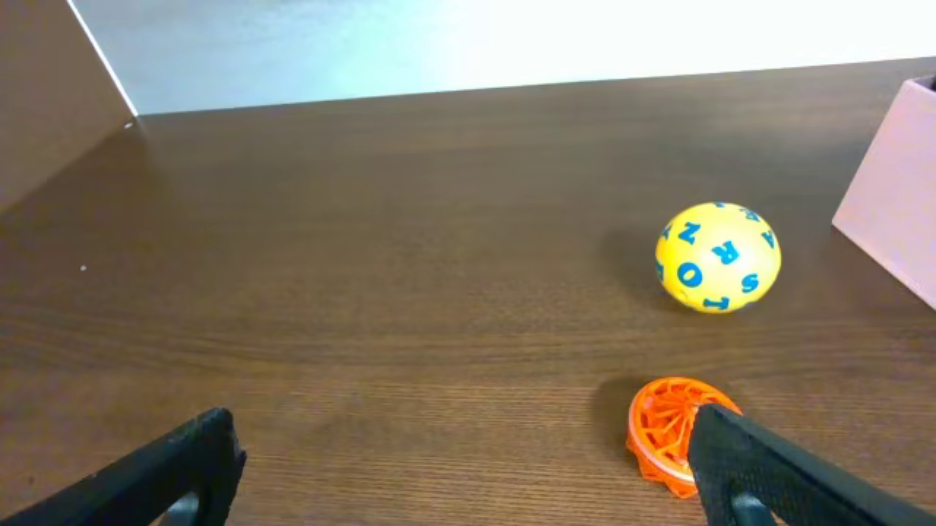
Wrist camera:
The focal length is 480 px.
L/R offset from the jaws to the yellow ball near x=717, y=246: 133 mm right.
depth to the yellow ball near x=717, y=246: 253 mm.
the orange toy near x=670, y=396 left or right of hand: Right.
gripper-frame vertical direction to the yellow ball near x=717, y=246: Down.
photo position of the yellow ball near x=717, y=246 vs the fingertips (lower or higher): Higher.
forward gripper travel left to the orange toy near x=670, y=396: 105 mm.
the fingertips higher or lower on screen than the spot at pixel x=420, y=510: Higher.
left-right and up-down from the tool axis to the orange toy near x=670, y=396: 96 mm right and 85 mm down.
